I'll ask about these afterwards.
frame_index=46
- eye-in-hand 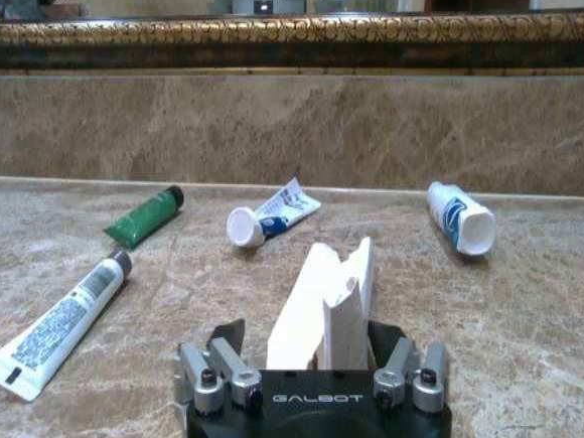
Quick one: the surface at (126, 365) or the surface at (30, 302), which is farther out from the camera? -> The surface at (30, 302)
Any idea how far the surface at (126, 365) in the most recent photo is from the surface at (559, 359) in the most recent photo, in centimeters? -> ~28.7 cm
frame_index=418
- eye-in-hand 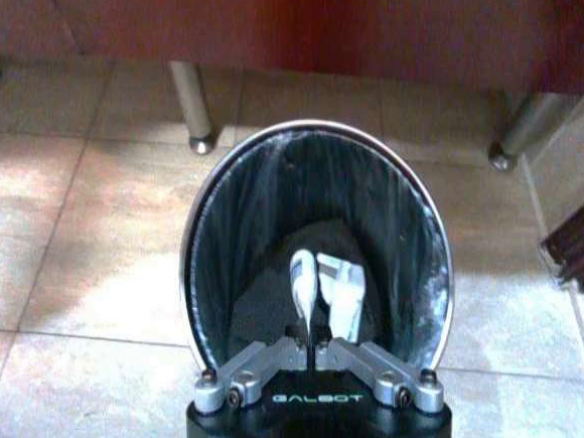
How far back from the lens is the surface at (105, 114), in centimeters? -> ~70.2 cm
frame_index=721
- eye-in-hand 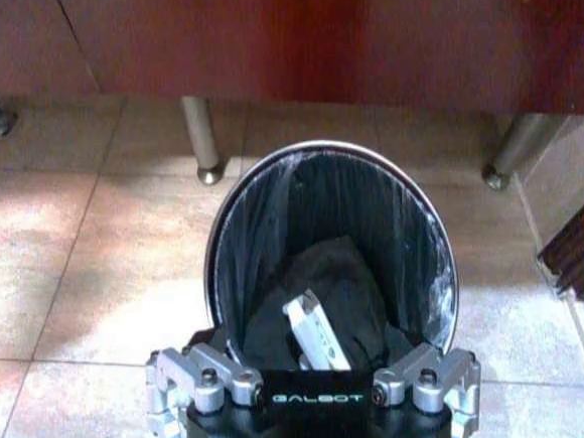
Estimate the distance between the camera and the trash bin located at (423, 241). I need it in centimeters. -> ~33.8 cm
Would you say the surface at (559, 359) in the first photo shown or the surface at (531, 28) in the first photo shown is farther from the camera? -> The surface at (531, 28) in the first photo shown
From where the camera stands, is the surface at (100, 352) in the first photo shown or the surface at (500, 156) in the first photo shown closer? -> The surface at (100, 352) in the first photo shown
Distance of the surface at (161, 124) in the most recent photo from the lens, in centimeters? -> ~76.9 cm
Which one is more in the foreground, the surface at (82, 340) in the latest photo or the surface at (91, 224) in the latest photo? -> The surface at (82, 340) in the latest photo
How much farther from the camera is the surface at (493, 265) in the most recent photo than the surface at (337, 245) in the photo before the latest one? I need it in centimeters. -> 22.3 cm
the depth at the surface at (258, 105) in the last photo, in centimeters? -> ~79.3 cm
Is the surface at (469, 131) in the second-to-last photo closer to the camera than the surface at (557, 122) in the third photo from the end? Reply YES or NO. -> NO
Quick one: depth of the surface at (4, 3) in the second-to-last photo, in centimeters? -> ~43.3 cm
